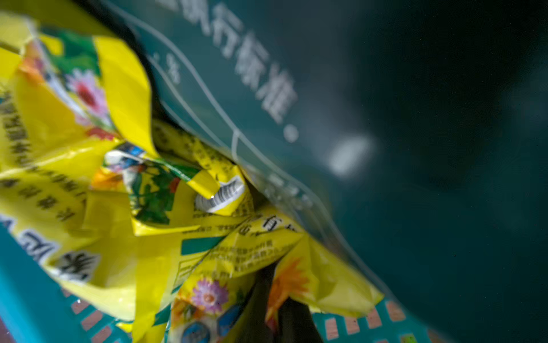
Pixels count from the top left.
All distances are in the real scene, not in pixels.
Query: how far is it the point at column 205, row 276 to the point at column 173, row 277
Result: 0.5 in
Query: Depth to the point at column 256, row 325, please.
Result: 2.5 in
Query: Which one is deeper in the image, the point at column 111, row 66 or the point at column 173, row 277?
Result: the point at column 173, row 277
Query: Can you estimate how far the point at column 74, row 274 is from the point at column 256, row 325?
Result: 2.4 in
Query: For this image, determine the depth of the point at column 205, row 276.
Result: 3.2 in
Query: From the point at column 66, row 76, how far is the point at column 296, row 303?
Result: 4.2 in
